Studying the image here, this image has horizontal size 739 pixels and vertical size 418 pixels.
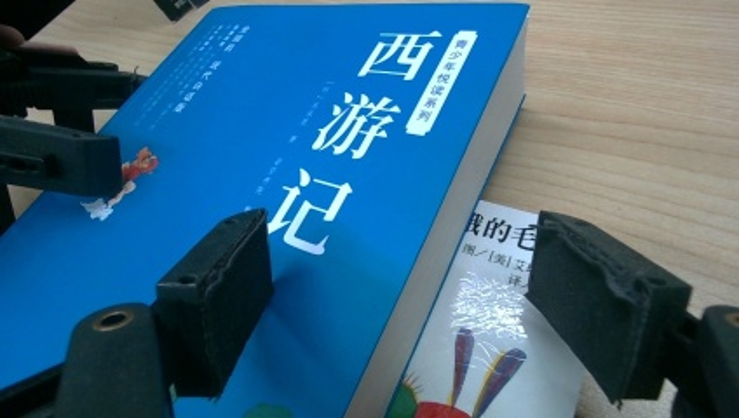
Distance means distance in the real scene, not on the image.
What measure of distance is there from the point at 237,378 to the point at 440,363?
0.06m

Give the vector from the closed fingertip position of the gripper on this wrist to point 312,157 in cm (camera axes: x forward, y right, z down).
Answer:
(0.9, -2.7, -2.3)

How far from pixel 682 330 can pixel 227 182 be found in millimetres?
113

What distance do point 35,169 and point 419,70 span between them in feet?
0.45

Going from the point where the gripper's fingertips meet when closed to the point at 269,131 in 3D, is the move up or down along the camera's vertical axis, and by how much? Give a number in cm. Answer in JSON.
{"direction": "up", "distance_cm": 3.3}

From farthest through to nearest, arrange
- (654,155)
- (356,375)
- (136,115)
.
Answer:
(136,115), (654,155), (356,375)

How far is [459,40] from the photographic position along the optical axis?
0.13 meters

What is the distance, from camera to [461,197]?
0.11 metres

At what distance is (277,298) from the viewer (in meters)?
0.09

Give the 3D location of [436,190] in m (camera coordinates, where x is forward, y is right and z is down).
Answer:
(0.103, 0.018, -0.005)

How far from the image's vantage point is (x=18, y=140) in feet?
0.41

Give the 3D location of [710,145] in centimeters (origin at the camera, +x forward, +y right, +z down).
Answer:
(12.9, 11.7, -2.2)

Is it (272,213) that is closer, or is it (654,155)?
(272,213)

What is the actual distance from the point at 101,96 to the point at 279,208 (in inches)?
5.90

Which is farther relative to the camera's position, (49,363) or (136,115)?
(136,115)

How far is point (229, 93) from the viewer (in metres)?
0.15

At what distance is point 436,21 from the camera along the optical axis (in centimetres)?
13.7

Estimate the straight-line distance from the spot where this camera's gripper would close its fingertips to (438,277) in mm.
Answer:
19

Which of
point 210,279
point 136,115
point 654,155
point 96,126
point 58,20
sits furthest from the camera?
point 58,20

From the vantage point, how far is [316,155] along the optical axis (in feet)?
0.40

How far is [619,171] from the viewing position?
13.5 centimetres

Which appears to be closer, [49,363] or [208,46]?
[49,363]

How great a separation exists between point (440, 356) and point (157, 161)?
125mm

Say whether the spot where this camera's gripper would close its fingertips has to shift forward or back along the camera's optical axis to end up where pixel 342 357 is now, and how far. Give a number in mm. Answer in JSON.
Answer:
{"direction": "back", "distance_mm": 33}

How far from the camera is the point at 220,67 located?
0.17m

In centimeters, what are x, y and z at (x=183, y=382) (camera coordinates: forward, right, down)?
(6.2, -3.0, 2.9)

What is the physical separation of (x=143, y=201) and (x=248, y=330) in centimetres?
8.6
